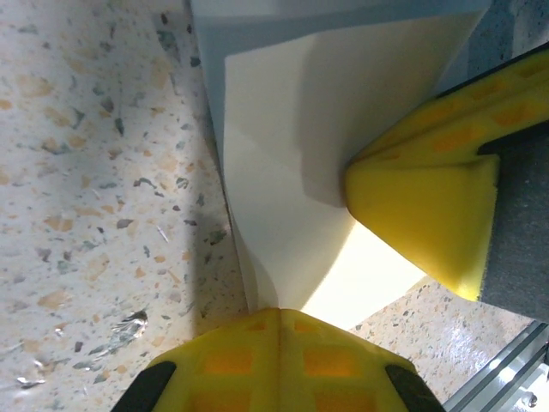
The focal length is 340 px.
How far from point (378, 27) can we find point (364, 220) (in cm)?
5.1

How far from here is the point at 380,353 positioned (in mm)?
68

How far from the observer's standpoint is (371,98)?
91mm

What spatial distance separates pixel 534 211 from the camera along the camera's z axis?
2.40 inches

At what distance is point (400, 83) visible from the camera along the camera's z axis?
9.5 cm

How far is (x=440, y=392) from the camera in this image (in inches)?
6.70

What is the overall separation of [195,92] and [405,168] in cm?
4.8

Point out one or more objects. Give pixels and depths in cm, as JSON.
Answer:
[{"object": "table", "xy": [86, 215], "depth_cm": 6.2}, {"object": "paper sheet", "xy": [283, 154], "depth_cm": 8.1}]

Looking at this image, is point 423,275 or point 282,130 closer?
point 282,130

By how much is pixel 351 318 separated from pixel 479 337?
114 mm

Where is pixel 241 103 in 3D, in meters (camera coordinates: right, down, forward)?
(-0.007, -0.022, 0.072)

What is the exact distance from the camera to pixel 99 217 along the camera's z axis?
63 mm

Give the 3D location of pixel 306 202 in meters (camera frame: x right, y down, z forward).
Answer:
(0.009, -0.001, 0.089)

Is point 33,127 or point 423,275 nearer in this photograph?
point 33,127

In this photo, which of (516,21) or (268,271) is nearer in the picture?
(268,271)

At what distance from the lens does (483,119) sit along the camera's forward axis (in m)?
0.073

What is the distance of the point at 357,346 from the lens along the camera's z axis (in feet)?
0.230

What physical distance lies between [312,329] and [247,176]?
0.039m
